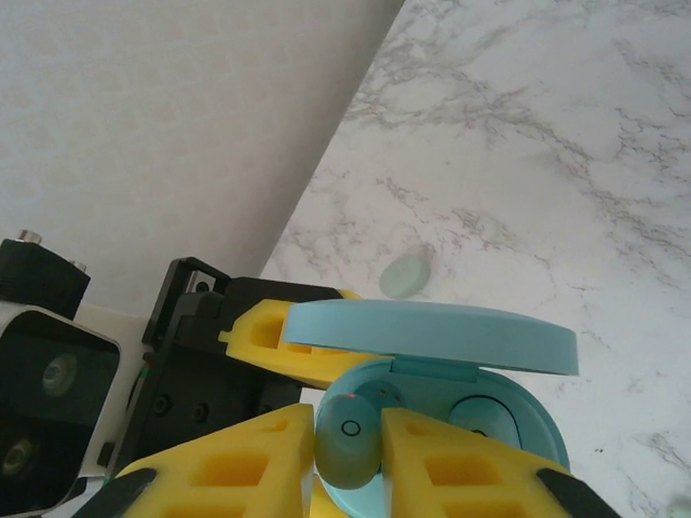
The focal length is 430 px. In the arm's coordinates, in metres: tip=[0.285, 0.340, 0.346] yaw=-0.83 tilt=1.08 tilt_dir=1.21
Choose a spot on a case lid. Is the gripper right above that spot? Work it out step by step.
Case lid: at (483, 337)
Spot straight below the gripper: (347, 424)
Error right in the image ≈ 0.036 m
Error up in the image ≈ 0.012 m
Image right, in the arm's axes = (cos(yaw), sin(yaw)) = (cos(-0.83), sin(-0.83)) = (0.675, -0.738)
Image up, in the arm's axes = (-sin(yaw), cos(yaw)) = (0.738, 0.675)
Move = error right × image right + error up × image up = 0.036 × (0.675, -0.738) + 0.012 × (0.738, 0.675) = (0.033, -0.018) m
Target = tip + move = (0.285, 0.340) + (0.033, -0.018) = (0.318, 0.322) m
Length of the move = √(0.033² + (-0.018)²) = 0.038 m
Lined up (within 0.02 m)? 0.038 ≥ 0.02, so no
